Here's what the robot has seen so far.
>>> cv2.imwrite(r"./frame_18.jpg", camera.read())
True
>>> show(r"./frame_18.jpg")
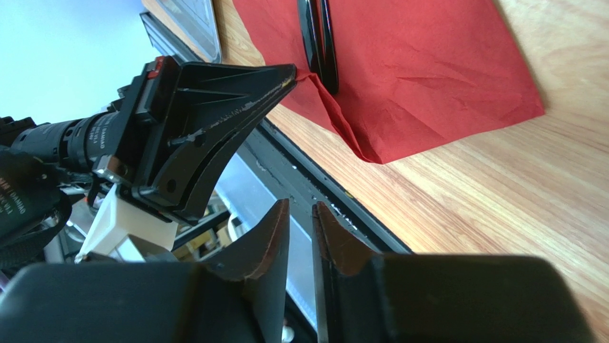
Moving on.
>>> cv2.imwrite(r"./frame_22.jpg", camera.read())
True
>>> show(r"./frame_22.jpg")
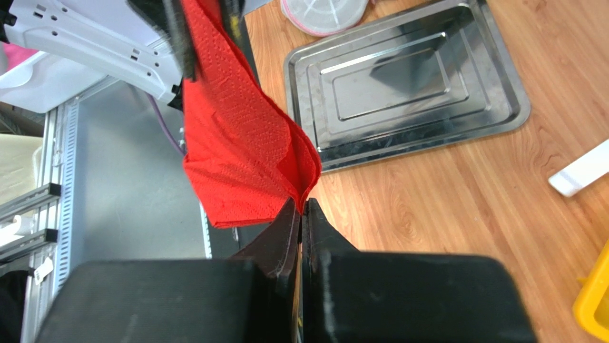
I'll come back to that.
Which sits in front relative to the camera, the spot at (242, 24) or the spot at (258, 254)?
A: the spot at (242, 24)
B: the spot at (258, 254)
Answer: B: the spot at (258, 254)
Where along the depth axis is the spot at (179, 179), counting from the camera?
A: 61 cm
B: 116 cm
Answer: A: 61 cm
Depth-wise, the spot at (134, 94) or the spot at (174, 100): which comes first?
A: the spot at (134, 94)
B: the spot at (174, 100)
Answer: B: the spot at (174, 100)
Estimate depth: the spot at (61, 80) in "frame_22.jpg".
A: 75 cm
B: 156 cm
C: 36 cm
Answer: A: 75 cm
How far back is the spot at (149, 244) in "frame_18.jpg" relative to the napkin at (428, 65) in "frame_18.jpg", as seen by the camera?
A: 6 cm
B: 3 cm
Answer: B: 3 cm
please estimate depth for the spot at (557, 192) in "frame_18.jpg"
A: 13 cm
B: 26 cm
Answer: A: 13 cm
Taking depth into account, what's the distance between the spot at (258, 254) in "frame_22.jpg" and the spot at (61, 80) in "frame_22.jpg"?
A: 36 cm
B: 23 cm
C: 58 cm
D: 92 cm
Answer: D: 92 cm
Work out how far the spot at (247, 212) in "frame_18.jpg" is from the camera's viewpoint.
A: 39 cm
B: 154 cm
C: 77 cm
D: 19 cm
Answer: C: 77 cm
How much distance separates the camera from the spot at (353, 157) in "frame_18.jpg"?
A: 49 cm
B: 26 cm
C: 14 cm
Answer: B: 26 cm
